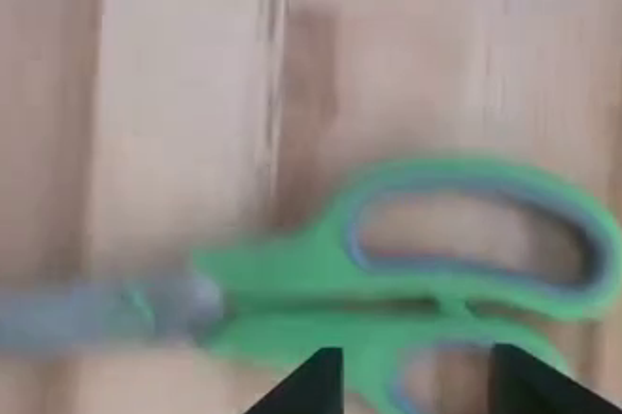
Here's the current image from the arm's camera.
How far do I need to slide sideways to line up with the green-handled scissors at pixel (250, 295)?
left 0.034 metres
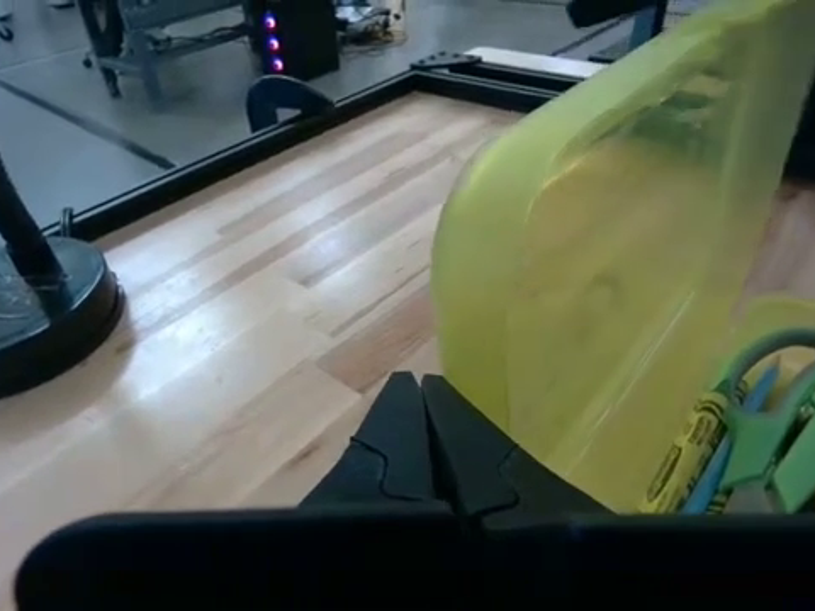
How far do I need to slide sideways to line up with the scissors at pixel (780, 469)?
right 0.129 metres
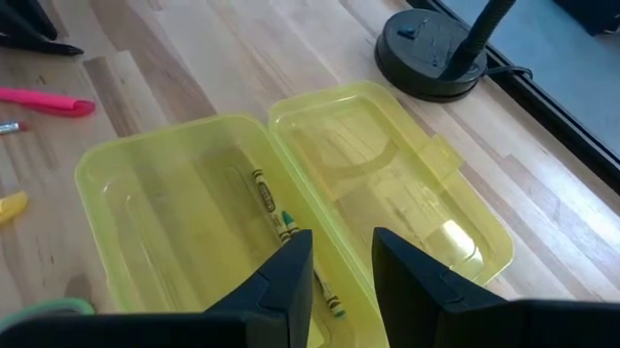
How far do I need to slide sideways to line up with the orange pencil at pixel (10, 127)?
left 0.262 metres
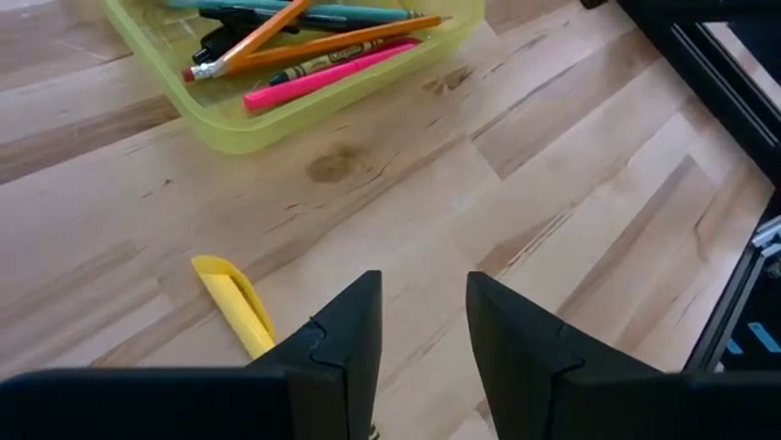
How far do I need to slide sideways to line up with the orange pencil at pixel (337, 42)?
left 0.046 metres
